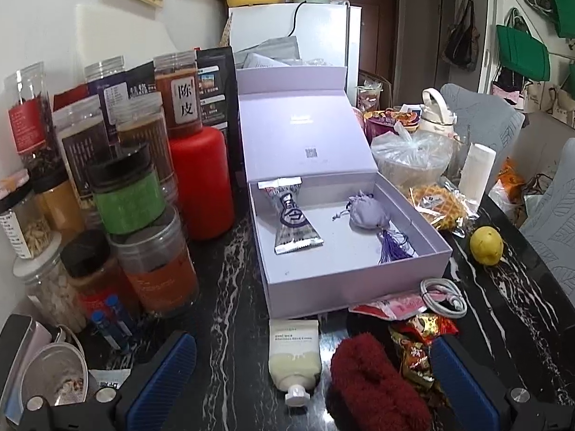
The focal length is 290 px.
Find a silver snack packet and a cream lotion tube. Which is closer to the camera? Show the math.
Silver snack packet: at (294, 235), depth ≈ 39.9 cm
Cream lotion tube: at (294, 340), depth ≈ 28.0 cm
Comparison: 28.0 < 39.9
Closer to the camera: cream lotion tube
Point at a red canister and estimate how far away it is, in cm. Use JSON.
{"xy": [199, 156], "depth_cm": 33.9}
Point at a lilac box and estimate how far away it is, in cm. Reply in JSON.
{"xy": [300, 127], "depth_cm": 48.9}
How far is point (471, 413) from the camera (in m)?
0.070
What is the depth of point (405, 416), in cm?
18.2
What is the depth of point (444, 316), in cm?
27.6
